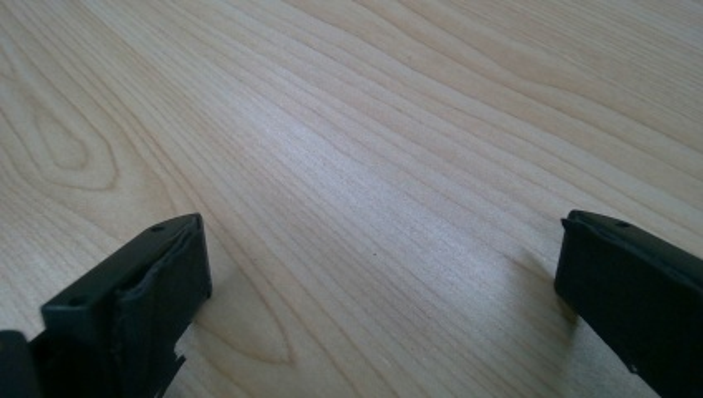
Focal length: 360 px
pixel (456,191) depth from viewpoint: 4.6 in
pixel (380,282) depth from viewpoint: 4.0 in
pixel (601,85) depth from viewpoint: 5.4 in
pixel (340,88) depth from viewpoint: 5.3 in
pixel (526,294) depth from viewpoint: 4.0 in
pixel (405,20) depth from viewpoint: 6.0 in
